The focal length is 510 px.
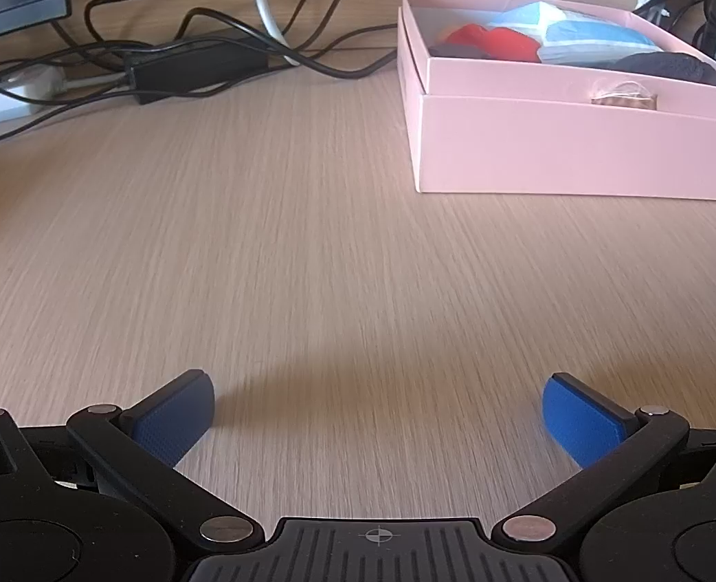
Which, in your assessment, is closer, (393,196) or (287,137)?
(393,196)

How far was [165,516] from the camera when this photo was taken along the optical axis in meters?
0.065

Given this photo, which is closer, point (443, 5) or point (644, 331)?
point (644, 331)

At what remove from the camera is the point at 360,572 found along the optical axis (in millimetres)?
55

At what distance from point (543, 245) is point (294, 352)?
117 mm

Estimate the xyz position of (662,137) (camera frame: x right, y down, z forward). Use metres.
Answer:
(0.154, -0.076, 0.220)

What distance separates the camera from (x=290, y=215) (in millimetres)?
237

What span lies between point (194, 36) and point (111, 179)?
18.5 cm

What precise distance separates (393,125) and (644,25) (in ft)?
0.737

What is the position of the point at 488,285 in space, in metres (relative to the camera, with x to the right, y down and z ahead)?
(0.051, -0.002, 0.198)

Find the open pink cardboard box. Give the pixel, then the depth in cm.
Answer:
(582, 146), 22.6 cm

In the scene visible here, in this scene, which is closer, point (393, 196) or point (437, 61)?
point (437, 61)

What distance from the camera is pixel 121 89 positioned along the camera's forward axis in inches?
14.79

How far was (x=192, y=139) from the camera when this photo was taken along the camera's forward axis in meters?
0.302

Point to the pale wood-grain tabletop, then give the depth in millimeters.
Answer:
[307, 249], 218 millimeters

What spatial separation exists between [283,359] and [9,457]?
0.358ft

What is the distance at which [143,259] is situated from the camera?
0.216m

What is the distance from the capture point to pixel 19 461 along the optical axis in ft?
0.228

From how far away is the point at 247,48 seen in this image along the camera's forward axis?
1.196 feet
